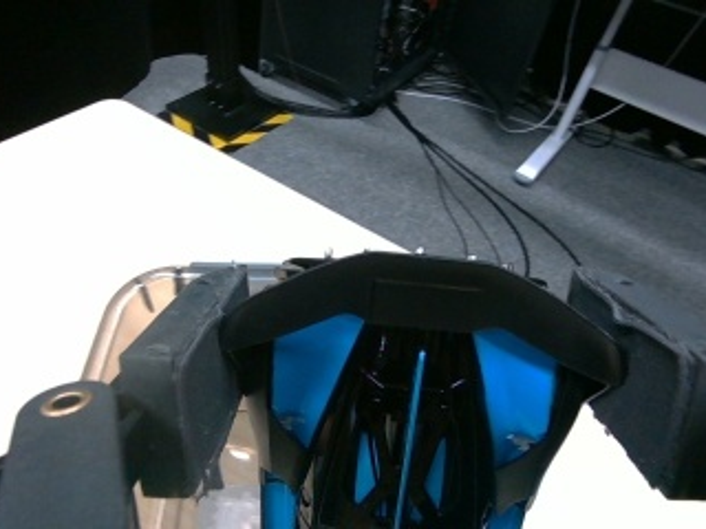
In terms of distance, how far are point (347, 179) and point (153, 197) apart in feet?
3.612

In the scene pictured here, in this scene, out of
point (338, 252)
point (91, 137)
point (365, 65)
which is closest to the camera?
point (338, 252)

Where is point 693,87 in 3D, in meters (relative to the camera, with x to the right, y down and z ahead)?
(1.099, -0.573, 1.504)

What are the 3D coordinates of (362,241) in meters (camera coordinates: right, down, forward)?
(0.011, -0.024, 0.509)

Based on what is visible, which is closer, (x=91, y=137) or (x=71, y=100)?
(x=91, y=137)

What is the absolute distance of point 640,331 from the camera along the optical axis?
7.1 centimetres

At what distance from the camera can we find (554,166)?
177.3 centimetres

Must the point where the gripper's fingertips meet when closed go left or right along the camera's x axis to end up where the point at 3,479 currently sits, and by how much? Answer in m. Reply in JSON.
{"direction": "left", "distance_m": 0.048}

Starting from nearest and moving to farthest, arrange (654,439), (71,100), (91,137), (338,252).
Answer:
(654,439) → (338,252) → (91,137) → (71,100)

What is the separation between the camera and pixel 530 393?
0.260ft

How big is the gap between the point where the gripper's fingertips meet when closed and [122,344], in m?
0.213

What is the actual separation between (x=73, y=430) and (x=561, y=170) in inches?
75.51

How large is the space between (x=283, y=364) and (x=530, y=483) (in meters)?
0.048

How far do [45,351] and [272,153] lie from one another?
1.317 metres

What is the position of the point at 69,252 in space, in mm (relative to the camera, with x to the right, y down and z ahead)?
(-263, -11, 450)

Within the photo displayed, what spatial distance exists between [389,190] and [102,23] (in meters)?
0.949

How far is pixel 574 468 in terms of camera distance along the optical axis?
14.53 inches

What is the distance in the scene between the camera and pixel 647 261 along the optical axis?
4.863 feet

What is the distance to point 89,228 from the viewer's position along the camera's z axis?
1.553ft

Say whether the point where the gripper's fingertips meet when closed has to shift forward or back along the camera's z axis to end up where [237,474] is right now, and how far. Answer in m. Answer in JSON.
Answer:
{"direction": "forward", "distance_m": 0.223}

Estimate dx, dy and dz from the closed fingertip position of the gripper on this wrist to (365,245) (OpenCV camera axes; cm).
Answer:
(0.1, -2.6, 39.2)

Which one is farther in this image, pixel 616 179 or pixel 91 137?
pixel 616 179

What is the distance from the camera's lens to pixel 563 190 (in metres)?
1.675

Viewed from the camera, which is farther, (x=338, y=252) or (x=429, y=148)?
(x=429, y=148)

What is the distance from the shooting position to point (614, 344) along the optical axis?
0.243 ft

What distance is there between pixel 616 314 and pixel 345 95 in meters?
1.828

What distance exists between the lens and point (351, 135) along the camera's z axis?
174.5cm
